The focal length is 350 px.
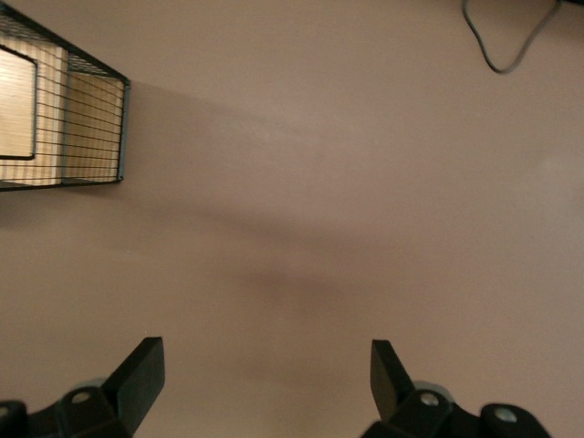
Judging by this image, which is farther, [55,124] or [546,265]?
[546,265]

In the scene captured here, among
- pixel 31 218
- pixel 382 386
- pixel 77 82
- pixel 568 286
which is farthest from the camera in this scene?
pixel 568 286

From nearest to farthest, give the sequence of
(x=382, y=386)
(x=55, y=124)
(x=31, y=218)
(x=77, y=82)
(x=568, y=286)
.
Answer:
(x=382, y=386), (x=55, y=124), (x=77, y=82), (x=31, y=218), (x=568, y=286)

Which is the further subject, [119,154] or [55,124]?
[119,154]

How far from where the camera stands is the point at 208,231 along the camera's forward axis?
0.562m

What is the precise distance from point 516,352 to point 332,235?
38.4 cm

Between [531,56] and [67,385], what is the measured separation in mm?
919

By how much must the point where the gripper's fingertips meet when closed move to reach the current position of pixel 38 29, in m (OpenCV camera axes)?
(-0.230, -0.239, 0.166)

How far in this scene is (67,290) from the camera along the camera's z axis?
0.571m

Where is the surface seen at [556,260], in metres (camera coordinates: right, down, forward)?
(0.436, 0.067, 0.582)

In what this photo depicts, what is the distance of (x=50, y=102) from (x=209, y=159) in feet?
0.723

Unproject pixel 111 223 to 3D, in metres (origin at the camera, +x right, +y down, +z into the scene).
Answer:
(-0.289, 0.004, 0.556)

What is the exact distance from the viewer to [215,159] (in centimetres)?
54.5

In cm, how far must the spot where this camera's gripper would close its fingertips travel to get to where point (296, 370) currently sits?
47.9

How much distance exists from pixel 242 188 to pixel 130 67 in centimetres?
24.3

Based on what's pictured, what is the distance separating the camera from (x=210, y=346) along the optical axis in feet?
1.937

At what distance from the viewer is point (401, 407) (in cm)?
10.4

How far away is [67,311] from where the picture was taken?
0.576 metres

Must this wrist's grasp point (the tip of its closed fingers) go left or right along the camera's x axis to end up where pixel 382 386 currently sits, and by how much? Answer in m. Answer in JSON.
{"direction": "right", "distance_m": 0.043}

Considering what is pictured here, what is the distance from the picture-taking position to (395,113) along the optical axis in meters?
0.541

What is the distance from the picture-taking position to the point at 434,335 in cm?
59.7

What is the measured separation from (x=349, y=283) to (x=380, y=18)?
0.409 metres

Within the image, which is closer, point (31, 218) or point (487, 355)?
point (31, 218)

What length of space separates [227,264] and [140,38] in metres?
0.363

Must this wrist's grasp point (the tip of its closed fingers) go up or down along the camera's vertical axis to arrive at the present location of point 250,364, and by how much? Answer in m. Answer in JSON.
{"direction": "down", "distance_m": 0.185}

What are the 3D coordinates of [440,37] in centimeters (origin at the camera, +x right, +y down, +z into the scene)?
(21.9, -27.4, 52.5)

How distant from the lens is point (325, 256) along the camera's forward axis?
0.572 m
